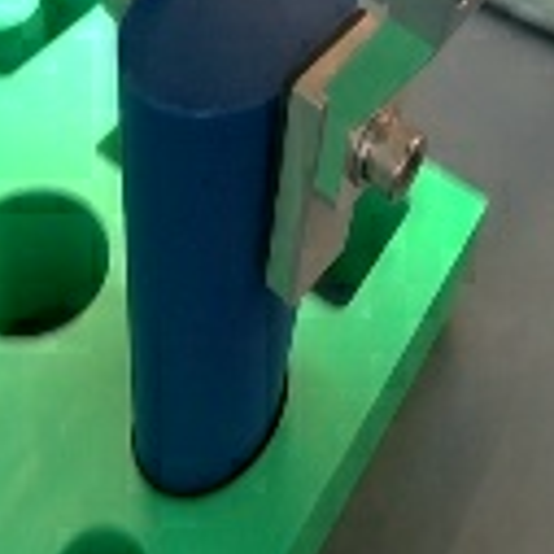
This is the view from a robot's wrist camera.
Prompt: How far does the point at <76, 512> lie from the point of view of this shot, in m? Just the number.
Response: 0.176

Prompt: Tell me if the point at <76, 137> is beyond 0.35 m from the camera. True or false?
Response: false

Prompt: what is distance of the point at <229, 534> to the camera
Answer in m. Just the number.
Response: 0.178

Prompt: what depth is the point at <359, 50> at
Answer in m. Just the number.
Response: 0.114

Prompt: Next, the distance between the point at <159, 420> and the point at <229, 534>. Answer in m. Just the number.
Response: 0.032

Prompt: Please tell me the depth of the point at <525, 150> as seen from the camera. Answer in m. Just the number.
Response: 0.354

